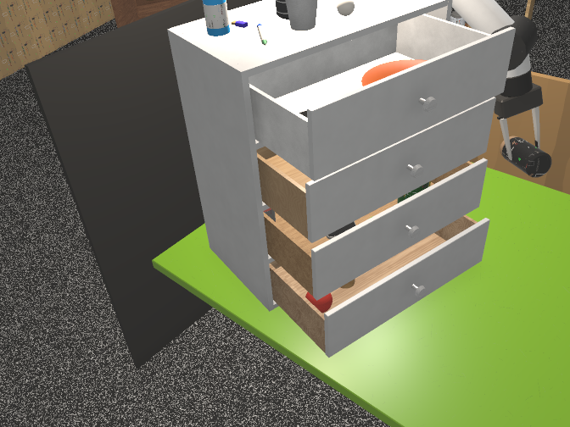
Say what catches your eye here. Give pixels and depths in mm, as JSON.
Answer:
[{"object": "ball", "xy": [345, 7], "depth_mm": 1123}, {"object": "jar", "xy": [527, 157], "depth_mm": 1426}]

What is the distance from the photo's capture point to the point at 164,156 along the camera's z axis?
1845 mm

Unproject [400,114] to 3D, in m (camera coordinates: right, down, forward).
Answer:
(0.204, -0.174, 1.000)

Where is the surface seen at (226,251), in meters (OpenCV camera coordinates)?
(-0.148, 0.096, 1.426)

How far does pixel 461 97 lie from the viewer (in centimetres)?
108.1

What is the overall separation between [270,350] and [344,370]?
1011 millimetres

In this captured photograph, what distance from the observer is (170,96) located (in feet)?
5.809

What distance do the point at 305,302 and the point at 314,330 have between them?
71 millimetres

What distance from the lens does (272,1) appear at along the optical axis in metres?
1.257

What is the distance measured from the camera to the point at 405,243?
1231 millimetres

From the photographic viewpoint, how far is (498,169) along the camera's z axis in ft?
5.942

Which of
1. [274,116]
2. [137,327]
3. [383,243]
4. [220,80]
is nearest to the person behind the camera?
[274,116]

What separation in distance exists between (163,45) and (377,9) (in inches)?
29.95

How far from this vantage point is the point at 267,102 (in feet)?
3.211

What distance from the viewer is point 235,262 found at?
140.6 centimetres

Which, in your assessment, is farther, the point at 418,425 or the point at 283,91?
the point at 283,91

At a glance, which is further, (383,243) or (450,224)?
(450,224)

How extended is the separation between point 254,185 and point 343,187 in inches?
7.49
